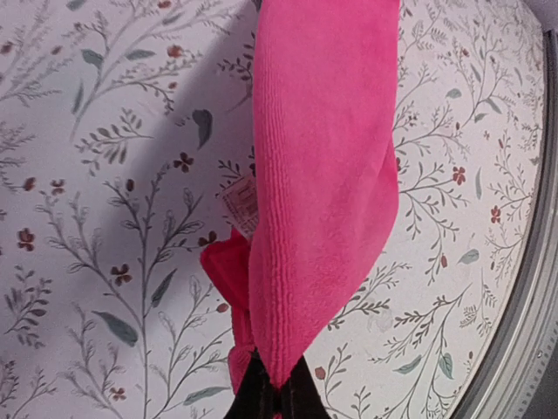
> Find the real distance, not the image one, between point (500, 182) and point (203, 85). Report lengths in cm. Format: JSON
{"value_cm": 29}
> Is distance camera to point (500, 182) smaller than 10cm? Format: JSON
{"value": false}
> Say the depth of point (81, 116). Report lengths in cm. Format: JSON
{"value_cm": 17}
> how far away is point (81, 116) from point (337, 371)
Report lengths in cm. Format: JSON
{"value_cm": 26}
